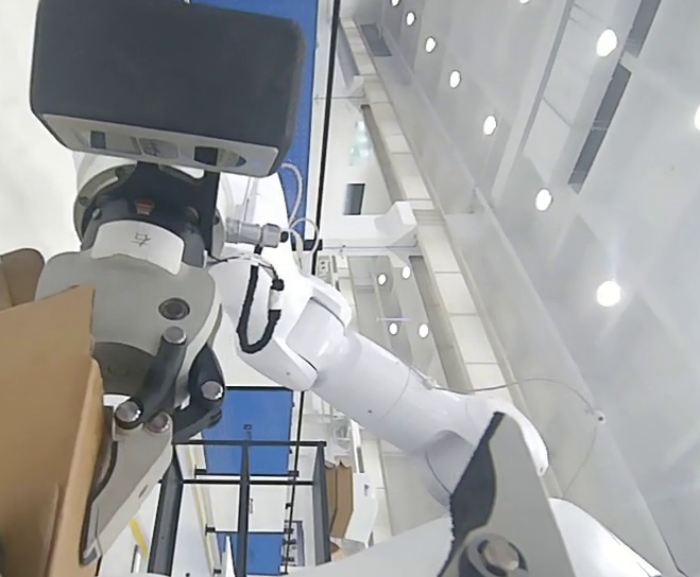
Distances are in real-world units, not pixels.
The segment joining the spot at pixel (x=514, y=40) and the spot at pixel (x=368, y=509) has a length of 5.441 metres.
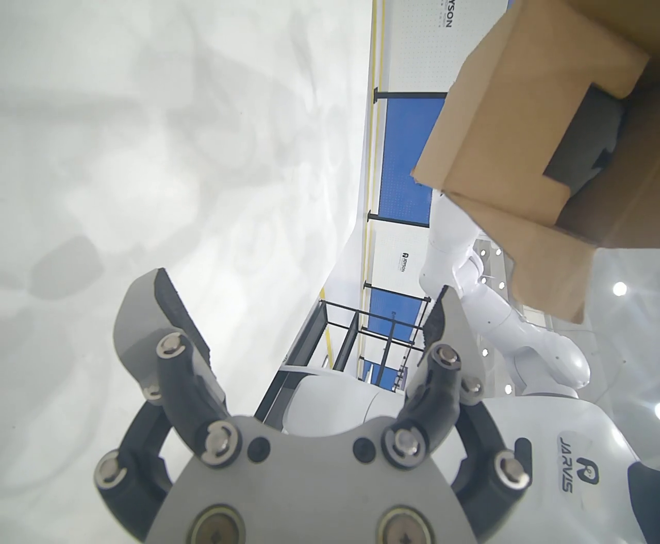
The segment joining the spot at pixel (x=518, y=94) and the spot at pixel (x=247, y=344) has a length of 0.321 metres.
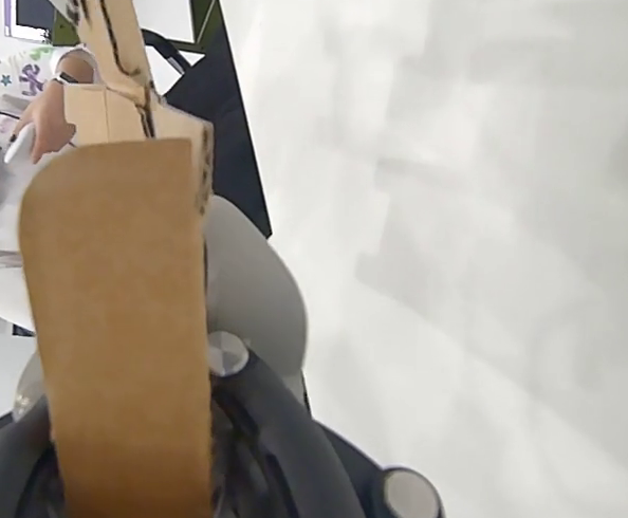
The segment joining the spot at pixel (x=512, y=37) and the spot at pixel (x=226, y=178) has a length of 0.562 metres.
